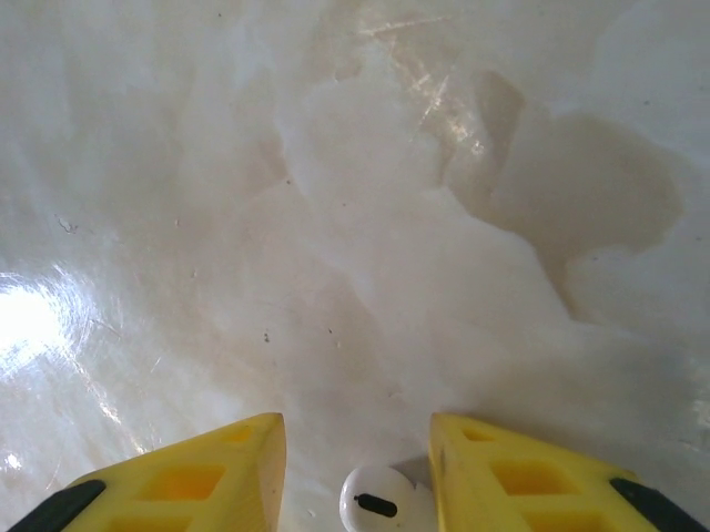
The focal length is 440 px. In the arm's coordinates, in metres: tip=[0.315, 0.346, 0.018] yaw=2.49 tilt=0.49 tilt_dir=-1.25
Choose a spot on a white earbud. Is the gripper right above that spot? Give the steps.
White earbud: at (381, 501)
Going straight down, the gripper lands at: (370, 420)
Error right in the picture ≈ 0.004 m
Error up in the picture ≈ -0.017 m
Picture right, in the arm's axes = (cos(yaw), sin(yaw)) = (cos(2.49), sin(2.49)) = (-0.795, 0.606)
Picture up, in the arm's axes = (-sin(yaw), cos(yaw)) = (-0.606, -0.795)
Move = error right × picture right + error up × picture up = 0.004 × (-0.795, 0.606) + (-0.017) × (-0.606, -0.795) = (0.007, 0.016) m
Goal = tip + move = (0.315, 0.346) + (0.007, 0.016) = (0.322, 0.362) m
Length of the move = √(0.007² + 0.016²) = 0.017 m
Lined up (within 0.02 m)? 0.017 < 0.02, so yes
